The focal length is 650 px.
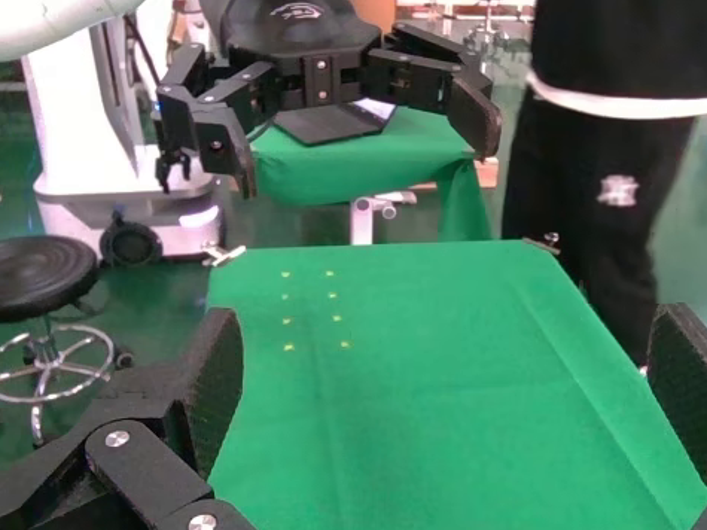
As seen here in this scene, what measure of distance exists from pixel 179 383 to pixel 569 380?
73.1 cm

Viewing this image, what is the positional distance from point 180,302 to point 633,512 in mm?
1449

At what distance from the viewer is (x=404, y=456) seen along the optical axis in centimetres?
68.7

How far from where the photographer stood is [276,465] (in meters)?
0.685

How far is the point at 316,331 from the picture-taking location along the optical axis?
88.2 centimetres

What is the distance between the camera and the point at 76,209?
6.242ft

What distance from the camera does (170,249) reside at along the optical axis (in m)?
2.008

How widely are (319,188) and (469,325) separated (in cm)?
68.4

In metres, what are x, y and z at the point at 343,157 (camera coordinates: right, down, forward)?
(-0.020, -0.238, 1.454)

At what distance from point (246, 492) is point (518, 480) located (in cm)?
27.8

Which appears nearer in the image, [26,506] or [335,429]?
[26,506]

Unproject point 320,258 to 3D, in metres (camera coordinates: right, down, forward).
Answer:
(-0.050, -0.010, 1.050)

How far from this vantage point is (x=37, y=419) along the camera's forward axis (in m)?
1.340

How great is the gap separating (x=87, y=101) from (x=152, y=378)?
1841 millimetres

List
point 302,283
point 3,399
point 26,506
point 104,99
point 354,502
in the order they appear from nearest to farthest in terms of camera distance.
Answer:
point 26,506, point 354,502, point 302,283, point 3,399, point 104,99

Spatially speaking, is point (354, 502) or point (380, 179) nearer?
point (354, 502)

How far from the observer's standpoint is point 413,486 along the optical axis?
65.0cm

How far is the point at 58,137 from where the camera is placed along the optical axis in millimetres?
1817

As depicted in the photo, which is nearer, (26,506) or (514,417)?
(26,506)

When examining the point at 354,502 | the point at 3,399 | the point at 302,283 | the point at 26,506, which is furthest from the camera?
the point at 3,399

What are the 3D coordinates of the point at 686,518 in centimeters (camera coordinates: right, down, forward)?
(32.5, 24.8, 59.8)

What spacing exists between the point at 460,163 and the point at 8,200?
5.619 ft

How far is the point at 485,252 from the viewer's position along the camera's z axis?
104.4 cm
